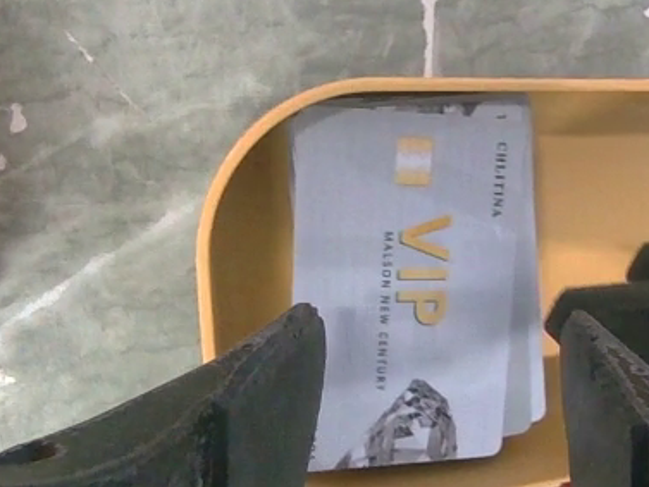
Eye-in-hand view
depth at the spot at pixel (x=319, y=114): 166 millimetres
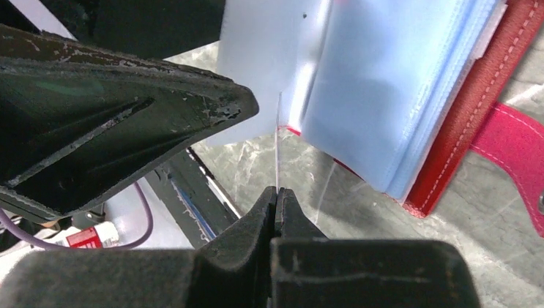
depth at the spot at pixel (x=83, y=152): 115 millimetres
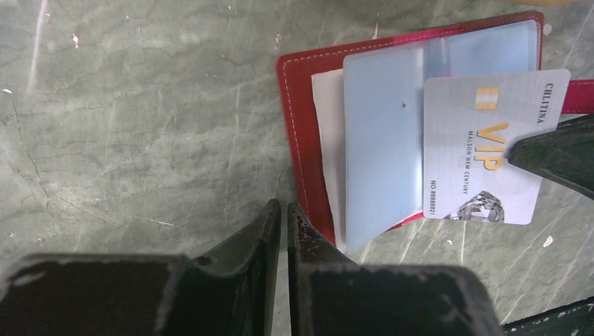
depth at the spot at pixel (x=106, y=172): 124 millimetres
